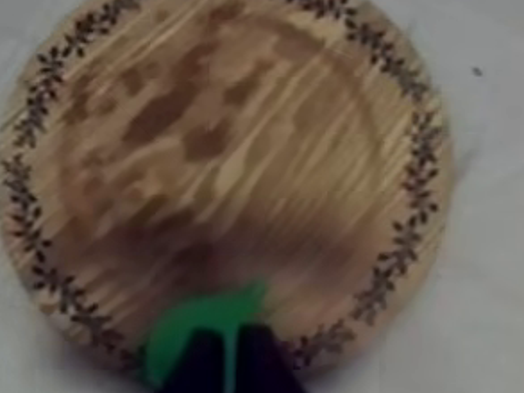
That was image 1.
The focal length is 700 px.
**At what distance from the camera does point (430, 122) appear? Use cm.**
44.8cm.

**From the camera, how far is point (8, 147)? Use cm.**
45.2cm.

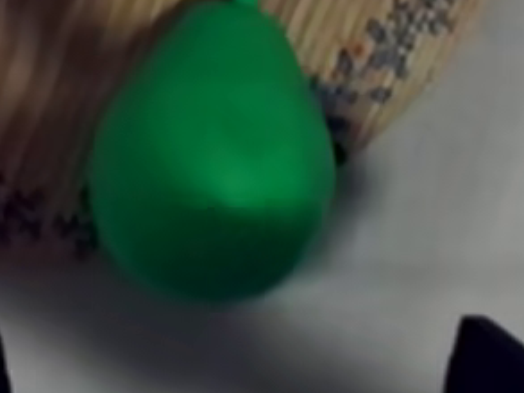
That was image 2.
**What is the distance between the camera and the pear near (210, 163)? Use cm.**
14.7cm.

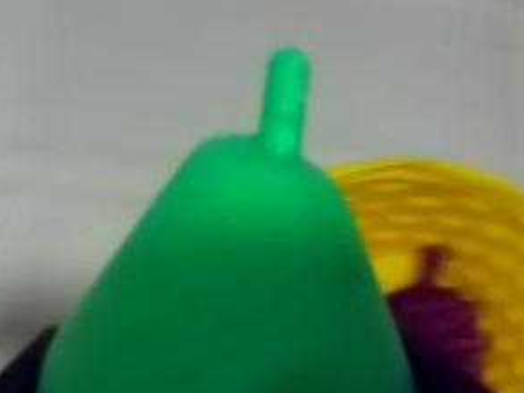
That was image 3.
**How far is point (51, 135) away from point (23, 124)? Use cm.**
1.8cm.

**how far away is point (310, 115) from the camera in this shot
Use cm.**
43.2cm.

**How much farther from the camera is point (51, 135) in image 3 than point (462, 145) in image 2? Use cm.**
17.1cm.

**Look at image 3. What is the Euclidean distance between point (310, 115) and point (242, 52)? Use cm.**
6.0cm.

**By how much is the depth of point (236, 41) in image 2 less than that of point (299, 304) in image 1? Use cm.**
26.6cm.

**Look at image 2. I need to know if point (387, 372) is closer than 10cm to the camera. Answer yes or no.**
No.

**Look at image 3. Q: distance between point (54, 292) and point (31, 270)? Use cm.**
1.8cm.

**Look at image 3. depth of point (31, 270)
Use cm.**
36.7cm.

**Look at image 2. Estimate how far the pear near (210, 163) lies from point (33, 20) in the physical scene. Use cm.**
8.8cm.

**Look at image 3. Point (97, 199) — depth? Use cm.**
38.8cm.

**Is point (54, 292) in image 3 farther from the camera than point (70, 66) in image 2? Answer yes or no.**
Yes.

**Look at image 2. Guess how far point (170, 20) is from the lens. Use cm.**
19.9cm.

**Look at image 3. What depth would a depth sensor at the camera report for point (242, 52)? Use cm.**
43.9cm.

